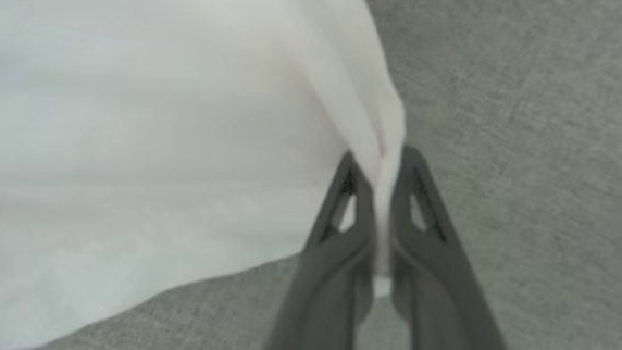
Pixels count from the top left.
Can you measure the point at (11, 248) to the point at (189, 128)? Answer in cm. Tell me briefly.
Approximately 4.9 cm.
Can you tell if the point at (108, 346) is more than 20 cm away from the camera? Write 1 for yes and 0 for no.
0
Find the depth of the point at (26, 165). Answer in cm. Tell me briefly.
Somewhere near 12.7 cm.
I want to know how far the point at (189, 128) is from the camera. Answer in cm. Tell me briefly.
Around 12.4 cm.
